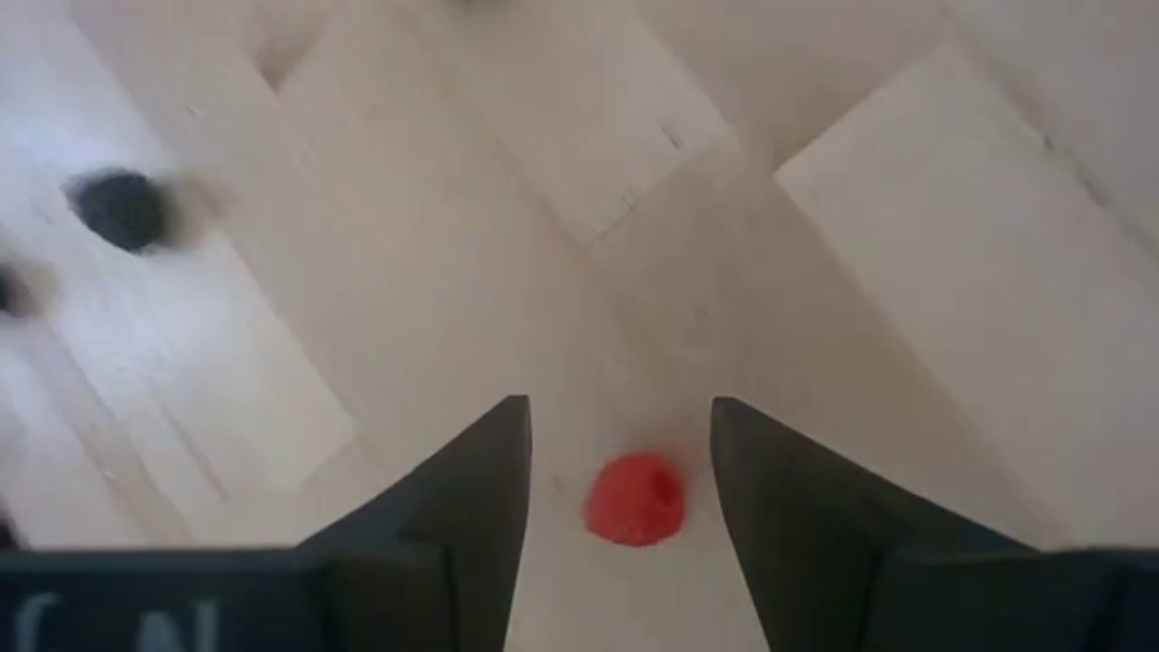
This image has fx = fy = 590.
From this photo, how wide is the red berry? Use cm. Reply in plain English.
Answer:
Somewhere near 2.4 centimeters.
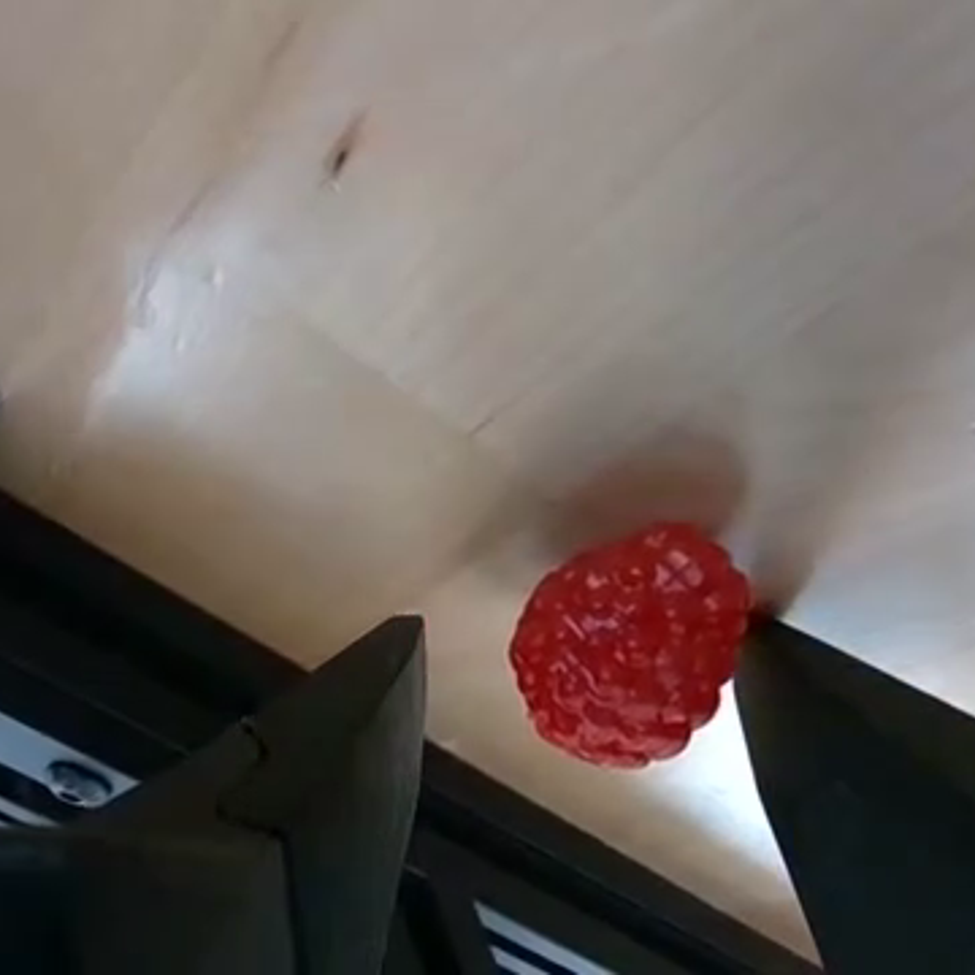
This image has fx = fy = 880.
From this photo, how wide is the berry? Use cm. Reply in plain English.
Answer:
Somewhere near 2.3 centimeters.
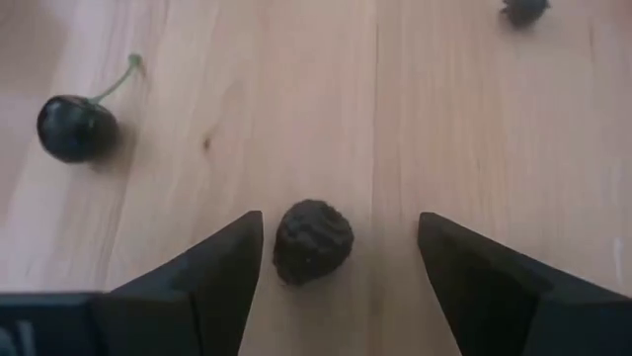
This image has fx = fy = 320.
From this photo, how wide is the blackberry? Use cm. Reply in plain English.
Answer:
Somewhere near 2.7 centimeters.
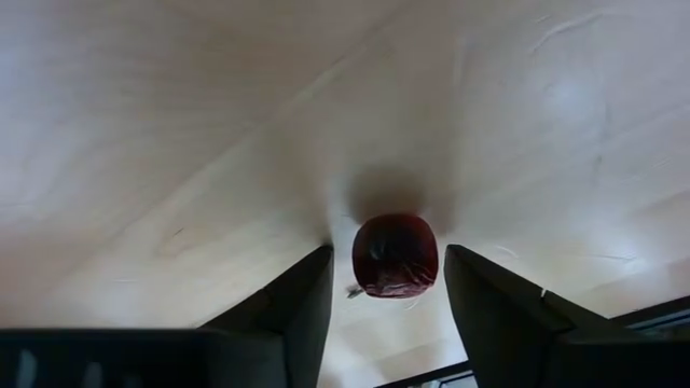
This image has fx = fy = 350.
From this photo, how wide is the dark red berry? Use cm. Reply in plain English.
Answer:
Somewhere near 2.3 centimeters.
